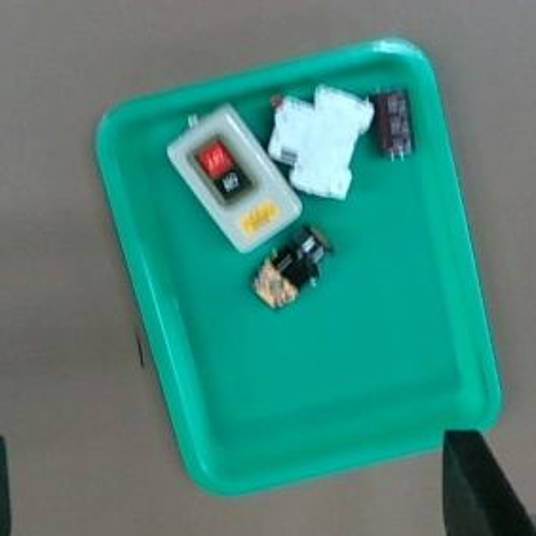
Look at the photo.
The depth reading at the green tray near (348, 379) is 61.2 centimetres.
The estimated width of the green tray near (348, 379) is 26.1 centimetres.
